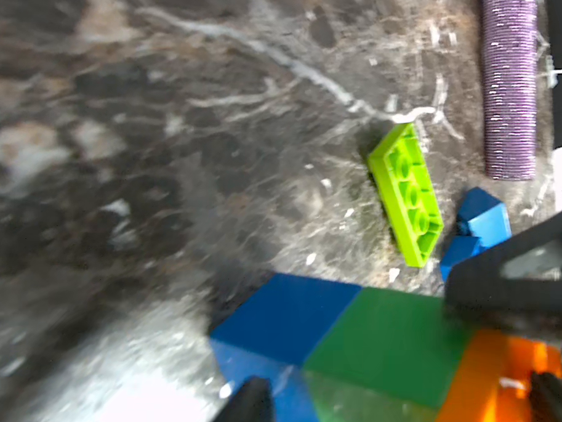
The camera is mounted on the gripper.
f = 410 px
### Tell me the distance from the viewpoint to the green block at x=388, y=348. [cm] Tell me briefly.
Approximately 10.3 centimeters.

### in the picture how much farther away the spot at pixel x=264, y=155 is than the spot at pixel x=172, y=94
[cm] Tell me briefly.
by 2.5 centimeters

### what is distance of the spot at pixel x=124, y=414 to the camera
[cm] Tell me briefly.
Roughly 12.6 centimeters.

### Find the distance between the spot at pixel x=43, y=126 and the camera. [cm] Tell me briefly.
10.9 centimeters, roughly.

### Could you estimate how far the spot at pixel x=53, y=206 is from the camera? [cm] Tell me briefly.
I'd say 11.1 centimeters.

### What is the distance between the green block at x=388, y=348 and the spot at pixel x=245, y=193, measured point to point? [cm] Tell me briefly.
I get 6.9 centimeters.

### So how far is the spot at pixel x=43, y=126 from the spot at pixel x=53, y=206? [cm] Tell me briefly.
Close to 1.7 centimeters.

